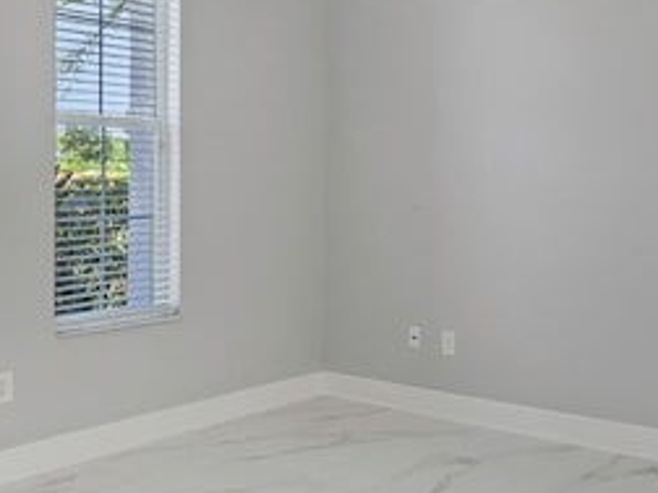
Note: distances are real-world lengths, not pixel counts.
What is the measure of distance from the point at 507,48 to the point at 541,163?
1.83ft

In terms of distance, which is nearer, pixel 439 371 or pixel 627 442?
pixel 627 442

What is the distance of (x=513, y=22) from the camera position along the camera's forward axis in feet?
13.1

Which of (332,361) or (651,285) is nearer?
(651,285)

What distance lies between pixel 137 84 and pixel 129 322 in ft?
3.44

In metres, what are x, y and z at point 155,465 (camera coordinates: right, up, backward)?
(-0.67, -0.87, -3.95)

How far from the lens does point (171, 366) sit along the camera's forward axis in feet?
14.3

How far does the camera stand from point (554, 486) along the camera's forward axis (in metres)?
3.42

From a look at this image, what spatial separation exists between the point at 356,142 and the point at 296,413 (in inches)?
54.5

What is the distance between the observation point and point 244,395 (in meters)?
4.63

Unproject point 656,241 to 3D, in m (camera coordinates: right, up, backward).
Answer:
(1.35, 0.02, -3.59)

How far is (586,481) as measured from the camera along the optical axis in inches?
136

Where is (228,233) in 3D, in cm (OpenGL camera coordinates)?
(-46, 7, -457)

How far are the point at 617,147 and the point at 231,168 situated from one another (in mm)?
1882

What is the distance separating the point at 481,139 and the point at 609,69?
729mm

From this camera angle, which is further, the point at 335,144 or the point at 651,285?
the point at 335,144

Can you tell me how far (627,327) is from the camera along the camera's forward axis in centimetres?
370

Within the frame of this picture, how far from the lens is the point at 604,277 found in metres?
3.77

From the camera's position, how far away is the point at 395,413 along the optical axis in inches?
178

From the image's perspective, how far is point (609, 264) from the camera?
3.74 metres

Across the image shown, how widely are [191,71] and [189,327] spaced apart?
1181mm
